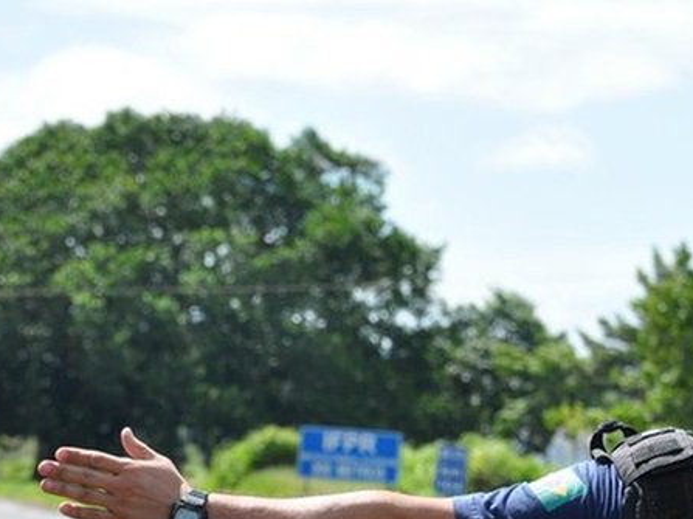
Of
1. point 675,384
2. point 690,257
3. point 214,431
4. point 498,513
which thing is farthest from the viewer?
point 214,431

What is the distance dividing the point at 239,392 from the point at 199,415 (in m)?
1.44

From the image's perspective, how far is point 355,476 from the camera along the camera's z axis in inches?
1773

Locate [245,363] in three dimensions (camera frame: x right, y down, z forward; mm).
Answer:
(-3164, 3261, 79808)

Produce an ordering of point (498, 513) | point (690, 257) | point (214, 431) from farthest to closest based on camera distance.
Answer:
1. point (214, 431)
2. point (690, 257)
3. point (498, 513)

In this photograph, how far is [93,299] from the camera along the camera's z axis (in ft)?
256

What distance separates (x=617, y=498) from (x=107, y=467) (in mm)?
830

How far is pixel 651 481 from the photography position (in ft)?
13.4

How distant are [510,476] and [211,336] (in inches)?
1347

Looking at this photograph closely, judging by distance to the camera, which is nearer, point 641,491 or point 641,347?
point 641,491

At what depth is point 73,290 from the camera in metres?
78.8

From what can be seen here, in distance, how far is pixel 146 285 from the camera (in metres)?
79.4

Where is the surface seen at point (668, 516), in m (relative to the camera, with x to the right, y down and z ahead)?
(0.52, 0.41, 4.06)

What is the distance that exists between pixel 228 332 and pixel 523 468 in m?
33.5

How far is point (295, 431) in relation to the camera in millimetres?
69302

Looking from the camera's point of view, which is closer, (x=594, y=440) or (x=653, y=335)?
(x=594, y=440)

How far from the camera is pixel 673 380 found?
1960 inches

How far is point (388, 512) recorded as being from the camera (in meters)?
4.14

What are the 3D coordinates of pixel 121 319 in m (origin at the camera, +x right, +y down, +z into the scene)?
(-6.94, 1.87, 78.52)

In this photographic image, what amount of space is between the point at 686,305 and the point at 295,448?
42.4 feet

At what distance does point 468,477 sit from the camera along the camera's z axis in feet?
152

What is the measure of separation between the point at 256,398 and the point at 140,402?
12.5 ft

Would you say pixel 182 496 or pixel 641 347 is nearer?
pixel 182 496
